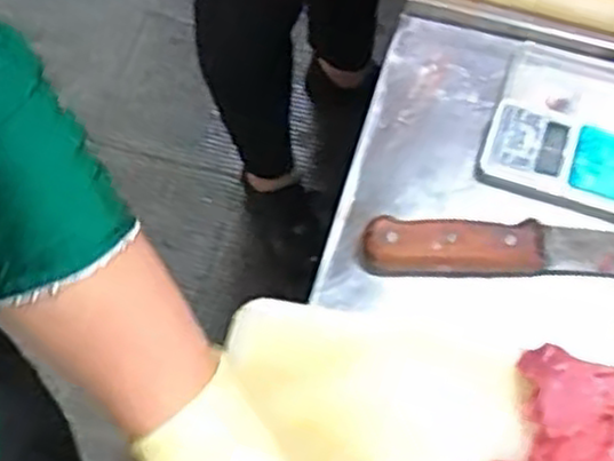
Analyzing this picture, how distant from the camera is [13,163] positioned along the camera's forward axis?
33.5 centimetres

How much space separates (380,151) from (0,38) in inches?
12.03

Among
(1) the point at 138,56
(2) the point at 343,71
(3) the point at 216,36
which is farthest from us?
(1) the point at 138,56

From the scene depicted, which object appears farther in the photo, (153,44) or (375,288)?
(153,44)

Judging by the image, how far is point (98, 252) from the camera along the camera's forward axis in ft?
1.167

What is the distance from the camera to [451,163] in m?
0.572

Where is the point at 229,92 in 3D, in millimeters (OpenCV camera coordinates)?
(-115, -206, 1241)

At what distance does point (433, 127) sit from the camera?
0.586 m

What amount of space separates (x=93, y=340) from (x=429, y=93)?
1.088 feet

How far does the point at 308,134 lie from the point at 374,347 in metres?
1.006

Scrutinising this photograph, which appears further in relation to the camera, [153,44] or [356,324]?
[153,44]

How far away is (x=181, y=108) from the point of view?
1.517 meters

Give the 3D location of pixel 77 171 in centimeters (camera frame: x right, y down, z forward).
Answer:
(-9.6, -2.5, 35.1)

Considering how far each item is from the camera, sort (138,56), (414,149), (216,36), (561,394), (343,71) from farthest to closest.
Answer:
1. (138,56)
2. (343,71)
3. (216,36)
4. (414,149)
5. (561,394)

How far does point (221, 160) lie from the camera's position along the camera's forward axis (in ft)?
4.811

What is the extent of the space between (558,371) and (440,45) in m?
0.271

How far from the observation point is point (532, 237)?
0.527 metres

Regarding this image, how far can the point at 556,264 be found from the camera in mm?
529

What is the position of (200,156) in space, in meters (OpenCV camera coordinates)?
(-0.188, -0.131, 1.479)

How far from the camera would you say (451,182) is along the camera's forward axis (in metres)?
0.565

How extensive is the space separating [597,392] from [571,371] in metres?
0.019

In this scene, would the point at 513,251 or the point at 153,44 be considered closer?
the point at 513,251

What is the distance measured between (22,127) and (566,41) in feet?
1.393
